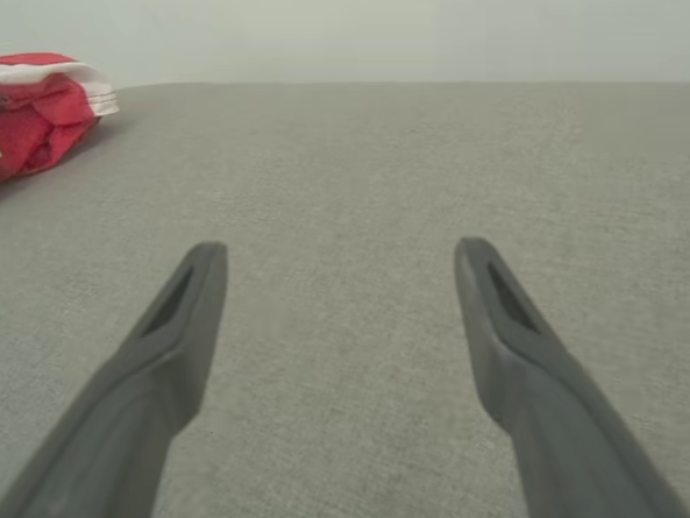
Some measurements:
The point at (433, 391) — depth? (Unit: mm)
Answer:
217 millimeters
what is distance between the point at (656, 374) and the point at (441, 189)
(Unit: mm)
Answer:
149 millimeters
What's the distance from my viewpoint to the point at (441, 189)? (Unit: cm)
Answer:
31.1 centimeters
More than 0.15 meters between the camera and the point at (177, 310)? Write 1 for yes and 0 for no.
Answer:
0
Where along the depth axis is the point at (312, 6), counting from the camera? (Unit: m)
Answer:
0.640 meters
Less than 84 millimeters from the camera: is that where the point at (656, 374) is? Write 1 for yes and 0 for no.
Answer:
0
